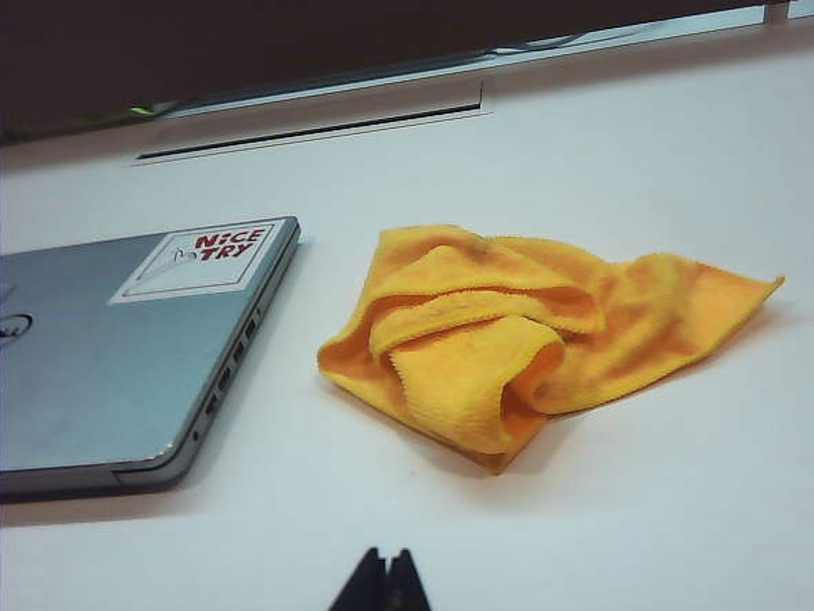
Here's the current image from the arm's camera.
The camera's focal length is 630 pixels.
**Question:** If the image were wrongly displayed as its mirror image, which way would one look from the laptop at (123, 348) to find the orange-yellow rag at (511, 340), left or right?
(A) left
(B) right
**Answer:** (A)

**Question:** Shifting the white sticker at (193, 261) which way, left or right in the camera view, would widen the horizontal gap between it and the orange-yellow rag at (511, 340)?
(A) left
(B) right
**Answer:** (A)

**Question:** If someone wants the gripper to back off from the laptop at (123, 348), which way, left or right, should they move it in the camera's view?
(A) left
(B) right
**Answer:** (B)

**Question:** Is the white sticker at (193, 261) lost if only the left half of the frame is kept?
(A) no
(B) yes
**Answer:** (A)

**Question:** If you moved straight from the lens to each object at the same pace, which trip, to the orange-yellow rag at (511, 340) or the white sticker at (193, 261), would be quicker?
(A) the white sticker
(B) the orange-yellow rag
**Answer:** (B)

